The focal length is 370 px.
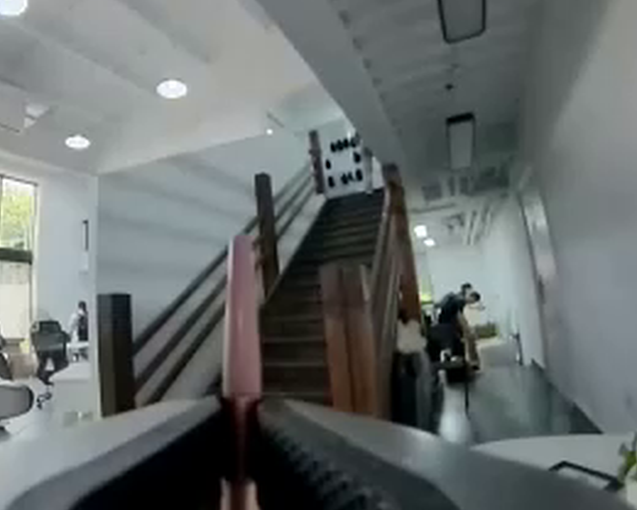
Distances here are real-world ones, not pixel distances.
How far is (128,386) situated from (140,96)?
233.68 inches

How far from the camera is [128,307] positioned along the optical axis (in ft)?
6.45

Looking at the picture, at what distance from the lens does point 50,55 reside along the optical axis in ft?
14.18

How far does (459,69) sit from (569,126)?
841mm

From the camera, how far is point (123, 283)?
2.08 meters

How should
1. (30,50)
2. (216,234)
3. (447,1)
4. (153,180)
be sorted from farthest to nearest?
(30,50)
(216,234)
(153,180)
(447,1)

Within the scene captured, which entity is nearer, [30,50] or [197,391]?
[197,391]

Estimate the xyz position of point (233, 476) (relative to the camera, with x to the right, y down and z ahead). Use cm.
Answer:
(-2.3, 6.8, 10.2)

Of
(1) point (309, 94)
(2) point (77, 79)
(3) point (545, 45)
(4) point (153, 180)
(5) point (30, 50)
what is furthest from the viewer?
(1) point (309, 94)

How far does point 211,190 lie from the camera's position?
10.242 feet

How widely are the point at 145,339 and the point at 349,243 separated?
252.1 centimetres

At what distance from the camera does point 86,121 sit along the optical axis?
5.91 m

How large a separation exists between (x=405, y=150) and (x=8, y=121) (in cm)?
637.6

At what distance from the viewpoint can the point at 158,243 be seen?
241.2cm

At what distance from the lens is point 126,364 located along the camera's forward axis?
1.92m

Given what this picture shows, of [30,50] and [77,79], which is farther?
[77,79]

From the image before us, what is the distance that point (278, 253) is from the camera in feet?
12.67

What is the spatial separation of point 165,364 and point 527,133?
341.0 centimetres

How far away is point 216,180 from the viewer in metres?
3.21

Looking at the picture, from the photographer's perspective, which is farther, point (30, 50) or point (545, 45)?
point (30, 50)

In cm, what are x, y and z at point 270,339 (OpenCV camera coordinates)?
(-37.5, 68.9, 295.9)

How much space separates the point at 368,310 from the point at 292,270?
2585 millimetres

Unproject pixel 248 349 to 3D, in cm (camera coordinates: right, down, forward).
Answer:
(-2.0, 2.9, 10.9)
